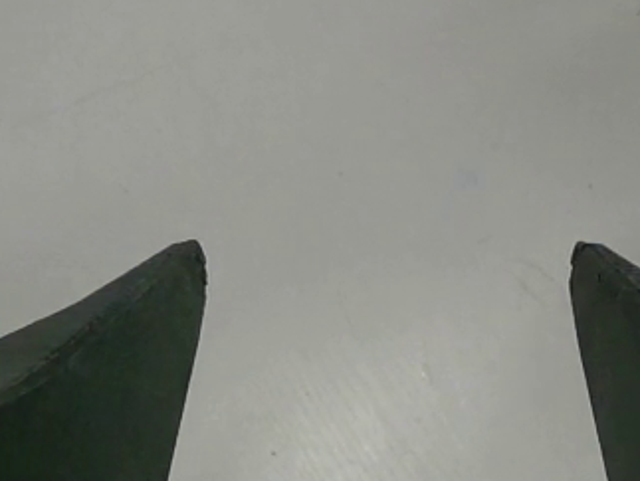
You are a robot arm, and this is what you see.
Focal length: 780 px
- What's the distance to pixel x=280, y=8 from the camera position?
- 18.4 inches
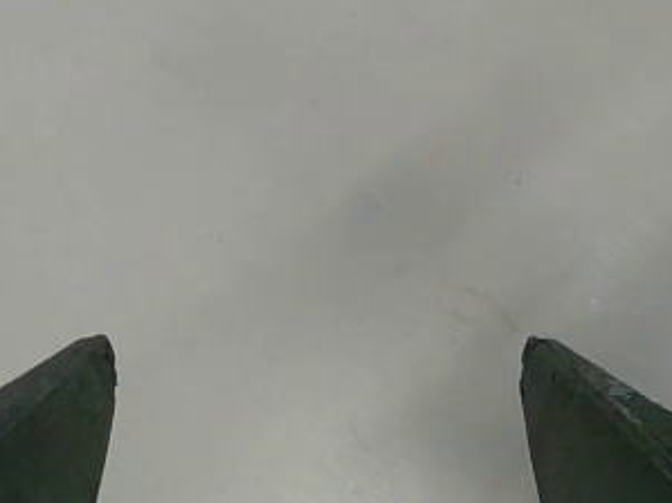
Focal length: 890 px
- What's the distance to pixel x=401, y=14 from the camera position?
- 20.1 inches
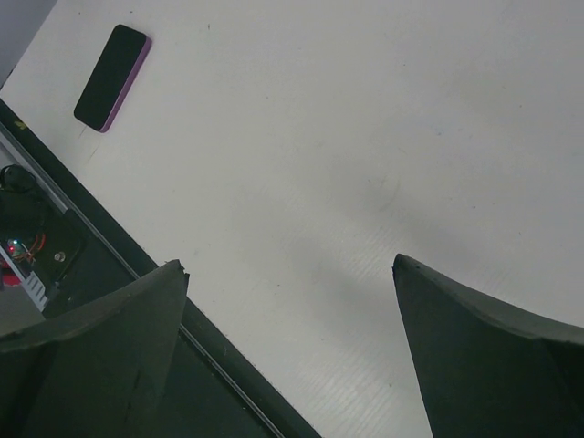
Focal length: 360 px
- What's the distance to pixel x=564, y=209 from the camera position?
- 11.9 inches
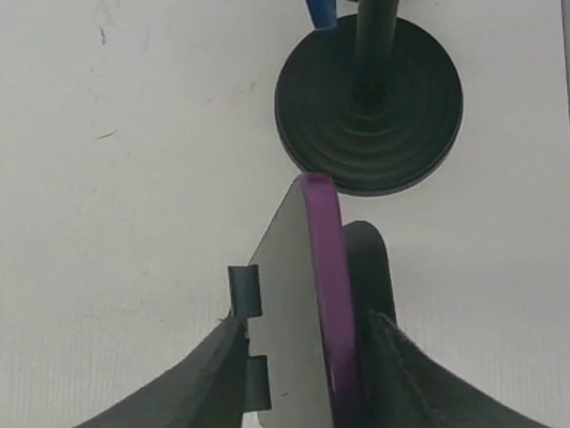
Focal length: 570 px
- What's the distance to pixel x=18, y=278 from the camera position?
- 13.8 inches
